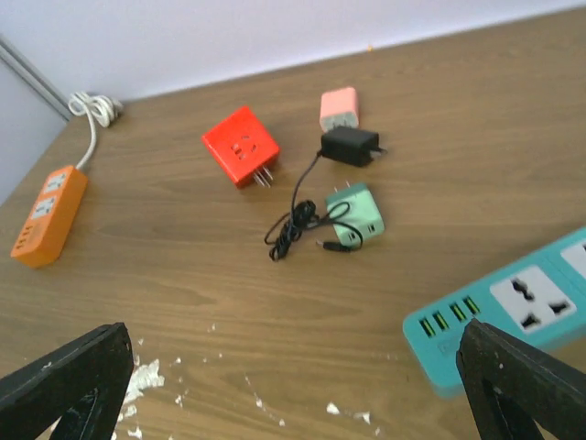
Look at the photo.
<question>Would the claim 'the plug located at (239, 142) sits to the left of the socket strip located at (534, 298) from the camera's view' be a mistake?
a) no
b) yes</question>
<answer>a)</answer>
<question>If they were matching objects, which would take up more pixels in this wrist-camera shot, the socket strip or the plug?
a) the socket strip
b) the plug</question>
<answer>a)</answer>
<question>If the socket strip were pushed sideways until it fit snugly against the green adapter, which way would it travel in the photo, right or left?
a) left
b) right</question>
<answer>a)</answer>
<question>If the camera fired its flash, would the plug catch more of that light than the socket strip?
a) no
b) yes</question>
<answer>a)</answer>
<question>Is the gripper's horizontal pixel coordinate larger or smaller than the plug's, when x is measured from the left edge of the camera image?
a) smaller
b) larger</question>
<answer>b)</answer>
